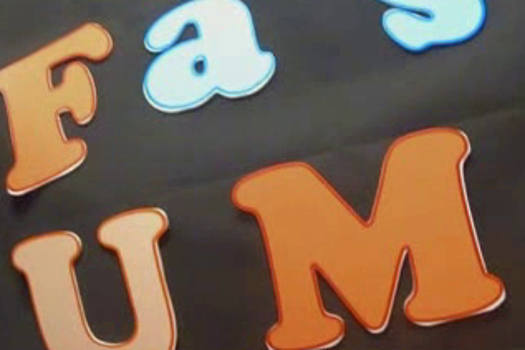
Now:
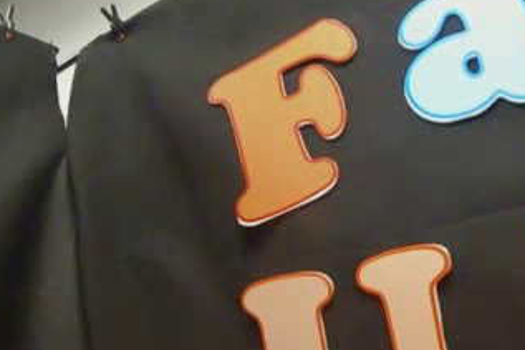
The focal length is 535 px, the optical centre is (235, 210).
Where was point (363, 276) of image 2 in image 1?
[102, 234]
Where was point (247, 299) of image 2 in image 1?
[16, 255]
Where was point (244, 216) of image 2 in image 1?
[12, 186]
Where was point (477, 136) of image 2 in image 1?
[197, 124]
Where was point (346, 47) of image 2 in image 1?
[103, 47]
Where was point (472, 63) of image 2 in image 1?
[199, 65]
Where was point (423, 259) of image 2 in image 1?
[146, 220]
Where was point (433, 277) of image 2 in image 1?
[154, 235]
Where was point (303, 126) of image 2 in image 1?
[62, 113]
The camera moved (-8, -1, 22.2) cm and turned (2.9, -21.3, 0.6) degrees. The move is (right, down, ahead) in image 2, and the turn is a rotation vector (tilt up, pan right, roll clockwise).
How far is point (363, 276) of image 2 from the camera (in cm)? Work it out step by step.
Match in image 1: (102, 234)
Lens distortion: too large to triangulate
Depth by eye ≈ 81.6 cm
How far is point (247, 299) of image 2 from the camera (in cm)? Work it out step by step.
Match in image 1: (16, 255)
Lens distortion: too large to triangulate
Depth by eye ≈ 93.1 cm
